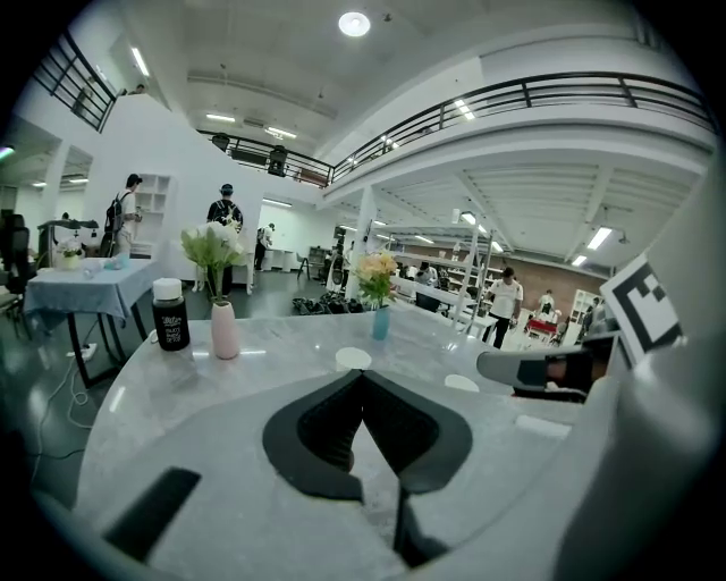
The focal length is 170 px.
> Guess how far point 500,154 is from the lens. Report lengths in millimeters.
1211 millimeters
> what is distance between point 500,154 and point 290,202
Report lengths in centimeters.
508.1 centimeters
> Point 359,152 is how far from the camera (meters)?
3.609 meters
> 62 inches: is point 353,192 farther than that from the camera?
Yes
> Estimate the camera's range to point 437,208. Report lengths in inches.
150.9 inches
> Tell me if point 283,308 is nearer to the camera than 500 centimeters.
Yes
